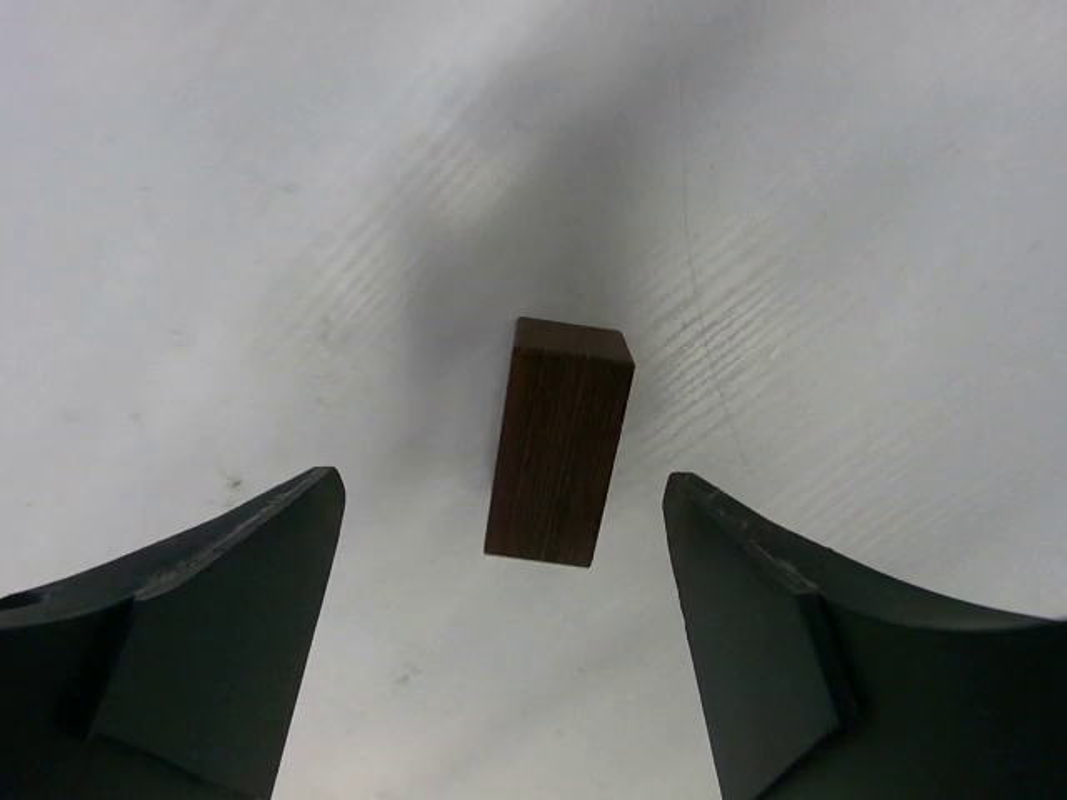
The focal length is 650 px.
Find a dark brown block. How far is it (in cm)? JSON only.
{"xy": [572, 370], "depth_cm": 15.3}
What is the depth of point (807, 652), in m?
0.076
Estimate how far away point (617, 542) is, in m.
0.206
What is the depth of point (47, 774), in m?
0.064
